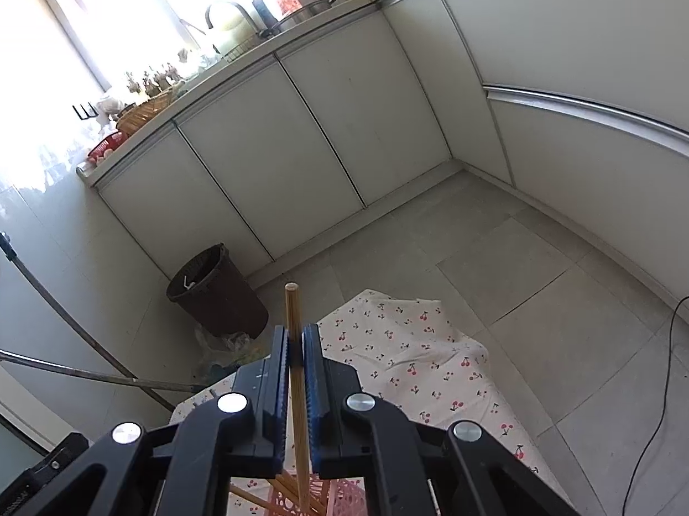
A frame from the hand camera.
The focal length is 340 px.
Question: farther from camera: the dark bin or the pink lattice holder?
Answer: dark bin

Question: will need to grip the dark bin, how wide is it
[cm]
Answer: 21.2

